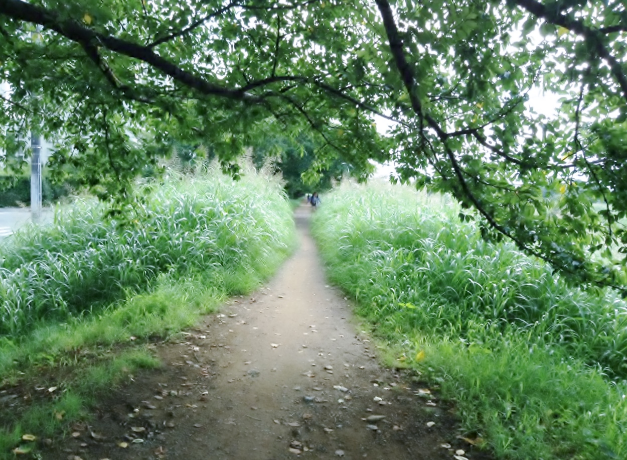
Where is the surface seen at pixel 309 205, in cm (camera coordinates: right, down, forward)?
(-26, -150, 3191)

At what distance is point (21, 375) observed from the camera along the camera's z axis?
190 inches

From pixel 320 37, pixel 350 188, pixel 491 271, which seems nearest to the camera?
pixel 320 37

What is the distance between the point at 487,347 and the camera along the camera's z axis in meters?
5.36

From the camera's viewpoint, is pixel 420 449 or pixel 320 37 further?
pixel 320 37

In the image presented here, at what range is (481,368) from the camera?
4629 millimetres

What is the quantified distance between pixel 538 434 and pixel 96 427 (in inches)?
124

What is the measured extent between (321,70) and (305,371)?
112 inches

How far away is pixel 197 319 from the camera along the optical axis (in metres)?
6.21

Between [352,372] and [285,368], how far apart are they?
0.65 metres

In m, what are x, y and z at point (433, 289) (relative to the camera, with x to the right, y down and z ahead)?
(1.51, 0.75, 6.70)

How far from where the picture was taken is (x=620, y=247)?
3.64 meters

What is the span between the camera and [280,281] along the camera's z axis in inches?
343

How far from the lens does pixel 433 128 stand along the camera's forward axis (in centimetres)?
383

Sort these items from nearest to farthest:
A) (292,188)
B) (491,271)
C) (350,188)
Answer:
(491,271), (350,188), (292,188)

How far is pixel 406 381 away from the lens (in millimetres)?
4852

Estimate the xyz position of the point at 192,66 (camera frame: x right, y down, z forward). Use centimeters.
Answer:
(-112, -151, 489)

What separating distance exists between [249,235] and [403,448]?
19.4 feet

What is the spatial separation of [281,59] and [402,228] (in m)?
4.48

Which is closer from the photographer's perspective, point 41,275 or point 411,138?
point 411,138

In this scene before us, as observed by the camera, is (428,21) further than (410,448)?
No

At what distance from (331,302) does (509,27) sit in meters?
4.62

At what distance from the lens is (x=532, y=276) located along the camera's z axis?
21.7ft
